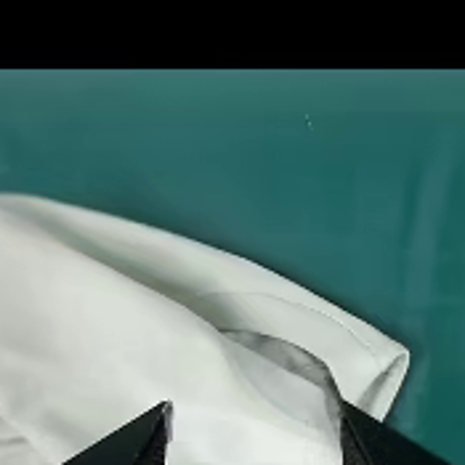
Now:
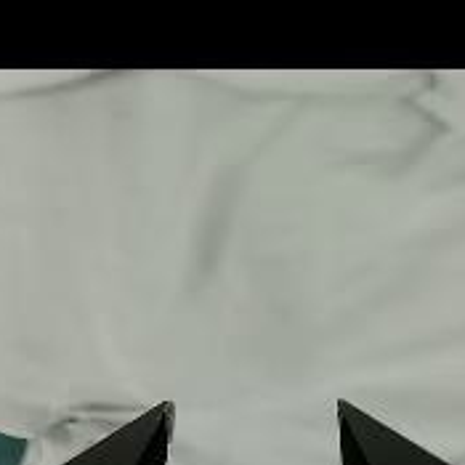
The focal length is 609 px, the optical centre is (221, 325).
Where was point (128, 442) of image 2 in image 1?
on the gripper
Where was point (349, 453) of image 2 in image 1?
on the gripper
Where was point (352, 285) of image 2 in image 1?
out of view
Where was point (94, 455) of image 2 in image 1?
on the gripper
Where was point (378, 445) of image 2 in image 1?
on the gripper
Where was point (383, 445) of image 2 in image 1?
on the gripper
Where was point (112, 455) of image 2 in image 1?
on the gripper
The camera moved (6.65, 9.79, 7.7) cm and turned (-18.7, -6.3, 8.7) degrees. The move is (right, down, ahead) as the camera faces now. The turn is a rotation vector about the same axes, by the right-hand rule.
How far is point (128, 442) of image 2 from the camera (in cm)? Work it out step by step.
Same point in image 1: it moves with the camera, so can't triangulate
Depth by eye ≈ 13.7 cm
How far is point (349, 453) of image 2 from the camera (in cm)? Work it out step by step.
Same point in image 1: it moves with the camera, so can't triangulate
Depth by eye ≈ 15.2 cm
